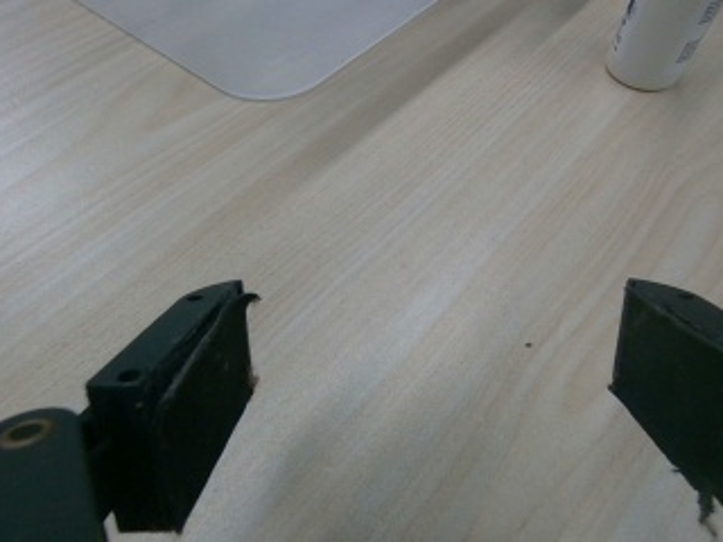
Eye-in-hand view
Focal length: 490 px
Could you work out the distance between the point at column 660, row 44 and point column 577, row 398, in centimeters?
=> Straight line: 15.0cm.
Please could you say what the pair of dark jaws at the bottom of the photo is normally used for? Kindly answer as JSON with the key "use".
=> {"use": "gripping and holding objects"}
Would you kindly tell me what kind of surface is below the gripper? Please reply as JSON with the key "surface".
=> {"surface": "light wood-grain tabletop"}
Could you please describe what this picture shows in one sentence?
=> Two dark gripper jaws are held open over a pale wood-grain surface, with a greyish mat with a rounded corner and the base of a white cylindrical container partly visible at the top.
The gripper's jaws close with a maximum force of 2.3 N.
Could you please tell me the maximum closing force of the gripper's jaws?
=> 2.3 N
